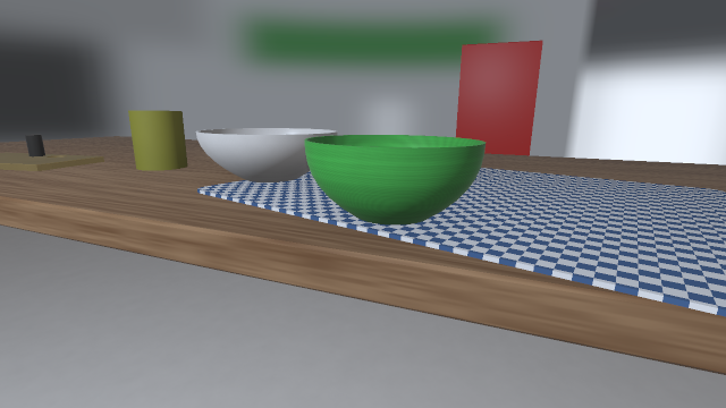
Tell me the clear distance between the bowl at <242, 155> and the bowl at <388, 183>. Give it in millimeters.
about 56 mm
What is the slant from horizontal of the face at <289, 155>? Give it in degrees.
about 56°
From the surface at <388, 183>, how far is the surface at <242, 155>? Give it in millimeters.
about 183 mm
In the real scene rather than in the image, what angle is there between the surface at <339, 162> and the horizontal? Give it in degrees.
about 82°
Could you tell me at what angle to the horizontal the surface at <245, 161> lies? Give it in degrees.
about 49°
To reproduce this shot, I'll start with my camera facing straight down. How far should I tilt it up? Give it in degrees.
about 76°
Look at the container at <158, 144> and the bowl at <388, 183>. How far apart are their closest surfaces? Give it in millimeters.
about 277 mm
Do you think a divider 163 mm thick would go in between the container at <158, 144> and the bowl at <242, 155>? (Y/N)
N
